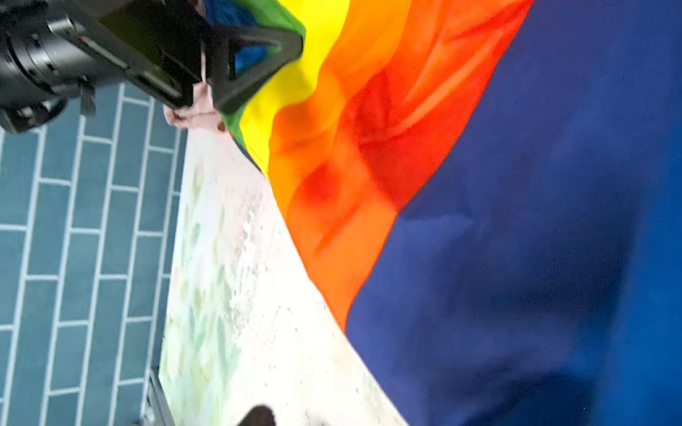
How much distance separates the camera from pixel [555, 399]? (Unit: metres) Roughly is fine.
0.10
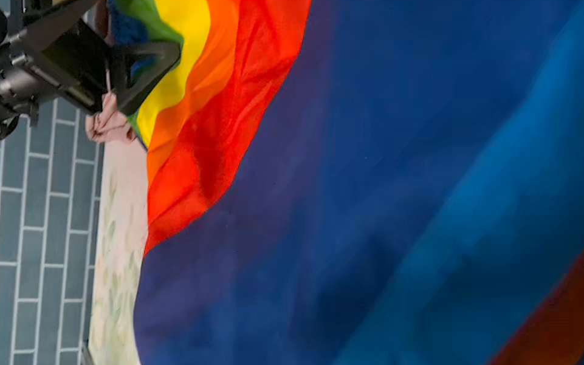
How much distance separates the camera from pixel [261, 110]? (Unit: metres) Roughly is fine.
0.19
